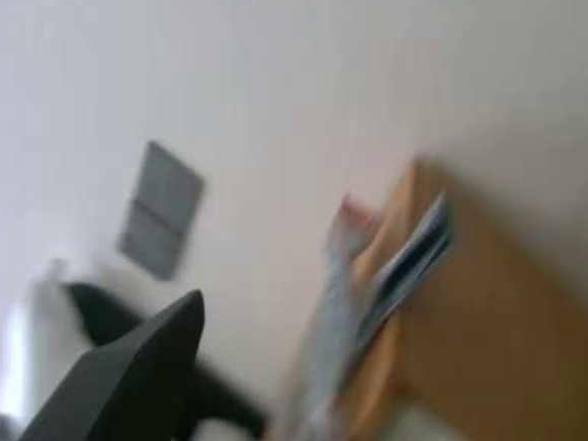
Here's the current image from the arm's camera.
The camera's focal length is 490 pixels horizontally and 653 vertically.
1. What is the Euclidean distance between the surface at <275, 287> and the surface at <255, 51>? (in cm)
29.1 cm.
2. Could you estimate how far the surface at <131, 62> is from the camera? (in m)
0.733 m.
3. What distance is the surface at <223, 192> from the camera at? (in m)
0.775 m.
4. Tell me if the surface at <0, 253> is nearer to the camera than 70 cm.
No.
